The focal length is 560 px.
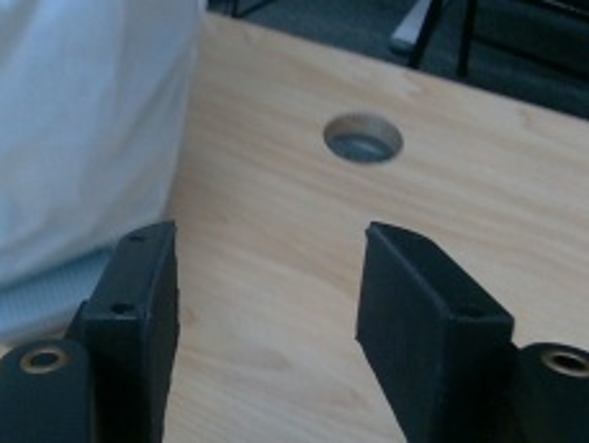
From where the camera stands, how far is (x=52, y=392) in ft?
0.19

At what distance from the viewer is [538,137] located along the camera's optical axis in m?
0.38

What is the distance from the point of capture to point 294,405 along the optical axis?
24.7 centimetres

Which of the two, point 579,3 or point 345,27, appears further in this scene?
point 345,27

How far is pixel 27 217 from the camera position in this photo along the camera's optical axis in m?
0.20

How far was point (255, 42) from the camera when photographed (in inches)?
16.97

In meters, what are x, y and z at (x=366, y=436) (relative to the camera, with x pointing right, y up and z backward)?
(0.030, -0.092, -0.242)

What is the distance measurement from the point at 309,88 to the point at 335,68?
0.101 ft

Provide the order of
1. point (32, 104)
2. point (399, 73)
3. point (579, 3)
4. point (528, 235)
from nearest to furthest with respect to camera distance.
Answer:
1. point (32, 104)
2. point (528, 235)
3. point (399, 73)
4. point (579, 3)

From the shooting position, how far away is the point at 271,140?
1.173 ft

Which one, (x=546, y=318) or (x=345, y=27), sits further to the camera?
(x=345, y=27)

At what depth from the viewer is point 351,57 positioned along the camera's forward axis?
424 mm

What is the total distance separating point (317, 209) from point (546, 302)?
124 mm

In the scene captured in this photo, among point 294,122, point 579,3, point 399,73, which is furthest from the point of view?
point 579,3

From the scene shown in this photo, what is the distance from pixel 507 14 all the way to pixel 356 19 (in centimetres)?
41.2

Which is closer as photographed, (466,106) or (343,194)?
(343,194)

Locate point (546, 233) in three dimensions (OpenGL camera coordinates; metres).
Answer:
(0.135, -0.007, -0.326)

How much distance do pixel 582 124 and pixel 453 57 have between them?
1250mm

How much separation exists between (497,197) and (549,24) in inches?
59.25

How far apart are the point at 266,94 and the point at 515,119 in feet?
0.54

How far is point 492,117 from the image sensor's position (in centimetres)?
38.9

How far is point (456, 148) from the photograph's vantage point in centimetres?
36.7

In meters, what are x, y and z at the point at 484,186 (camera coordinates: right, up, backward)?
(0.109, 0.020, -0.346)
